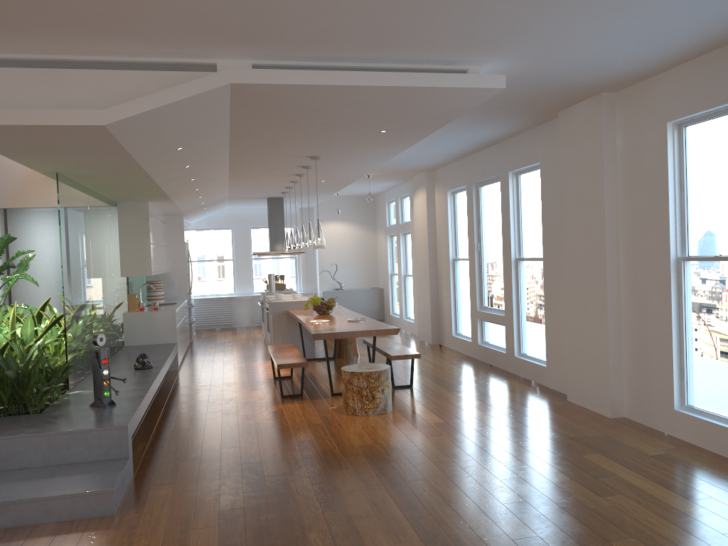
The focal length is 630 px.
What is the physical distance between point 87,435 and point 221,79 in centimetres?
247

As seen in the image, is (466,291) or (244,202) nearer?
(466,291)

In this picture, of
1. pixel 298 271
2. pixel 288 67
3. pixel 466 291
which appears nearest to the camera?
pixel 288 67

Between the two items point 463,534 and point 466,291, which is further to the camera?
point 466,291

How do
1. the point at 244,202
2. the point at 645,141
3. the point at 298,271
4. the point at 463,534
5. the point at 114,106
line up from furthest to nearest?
the point at 298,271 > the point at 244,202 > the point at 645,141 > the point at 114,106 > the point at 463,534

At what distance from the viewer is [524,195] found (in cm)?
714

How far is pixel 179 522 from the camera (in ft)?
11.5

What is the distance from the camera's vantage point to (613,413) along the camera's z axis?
5.28 m

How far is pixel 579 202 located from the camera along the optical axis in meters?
5.59

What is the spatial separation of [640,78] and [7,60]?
171 inches

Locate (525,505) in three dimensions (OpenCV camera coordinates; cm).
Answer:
(91, 131, 355)

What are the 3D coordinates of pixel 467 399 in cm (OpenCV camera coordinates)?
(101, 123, 616)

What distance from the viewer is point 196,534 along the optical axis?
132 inches

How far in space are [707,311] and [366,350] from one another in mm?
5756

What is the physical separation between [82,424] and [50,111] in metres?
2.07

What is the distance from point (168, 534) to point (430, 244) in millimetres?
7061

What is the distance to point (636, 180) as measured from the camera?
16.4 ft

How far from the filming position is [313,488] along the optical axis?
3955 mm

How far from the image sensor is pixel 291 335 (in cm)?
900

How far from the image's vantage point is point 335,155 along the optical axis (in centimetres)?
674

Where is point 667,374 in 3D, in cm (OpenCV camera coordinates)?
(229, 76, 475)

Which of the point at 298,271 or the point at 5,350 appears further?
the point at 298,271

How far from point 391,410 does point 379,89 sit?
300 centimetres
